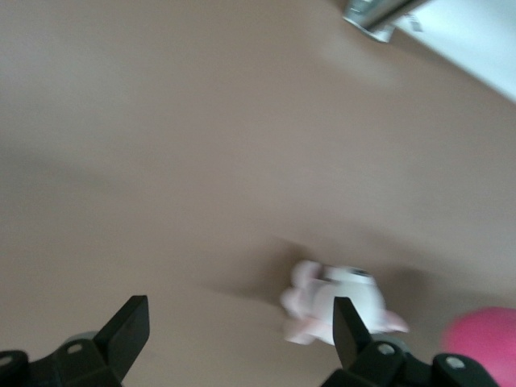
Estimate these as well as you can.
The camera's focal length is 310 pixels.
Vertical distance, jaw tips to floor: 0.353 m
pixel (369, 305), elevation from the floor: 0.169 m
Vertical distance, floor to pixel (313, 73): 0.000 m
